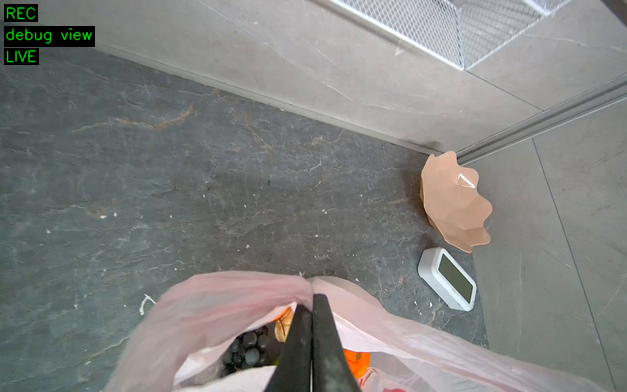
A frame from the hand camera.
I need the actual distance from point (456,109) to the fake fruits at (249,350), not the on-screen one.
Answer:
0.642 metres
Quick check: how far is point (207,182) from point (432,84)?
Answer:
0.500 metres
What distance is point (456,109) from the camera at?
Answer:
0.546 metres
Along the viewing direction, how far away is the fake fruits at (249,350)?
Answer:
0.312 metres
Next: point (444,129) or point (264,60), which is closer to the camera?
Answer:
point (264,60)
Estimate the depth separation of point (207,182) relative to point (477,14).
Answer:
0.107 metres
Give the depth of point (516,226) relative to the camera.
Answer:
0.591 metres
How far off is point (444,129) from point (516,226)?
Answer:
0.307 metres
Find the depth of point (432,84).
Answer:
0.475 metres
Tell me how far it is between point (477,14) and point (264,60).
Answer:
0.347 metres
